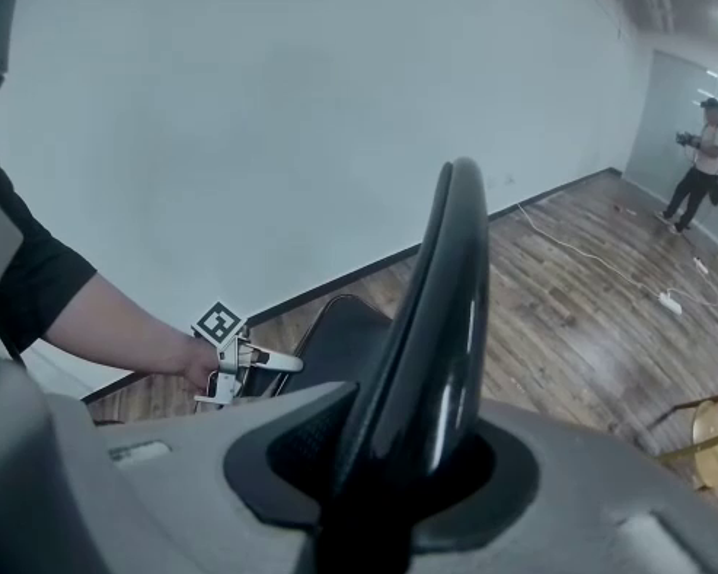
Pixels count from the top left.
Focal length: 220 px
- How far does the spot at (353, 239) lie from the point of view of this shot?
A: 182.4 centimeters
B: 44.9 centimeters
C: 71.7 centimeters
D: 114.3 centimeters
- D
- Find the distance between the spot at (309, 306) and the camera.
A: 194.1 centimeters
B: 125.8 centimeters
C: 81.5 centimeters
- B
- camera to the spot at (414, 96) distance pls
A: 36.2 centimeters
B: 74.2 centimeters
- B
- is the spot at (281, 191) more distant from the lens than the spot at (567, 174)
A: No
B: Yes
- A
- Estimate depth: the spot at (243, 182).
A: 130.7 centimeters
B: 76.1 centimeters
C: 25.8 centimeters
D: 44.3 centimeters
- B
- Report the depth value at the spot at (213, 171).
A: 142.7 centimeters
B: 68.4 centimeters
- B
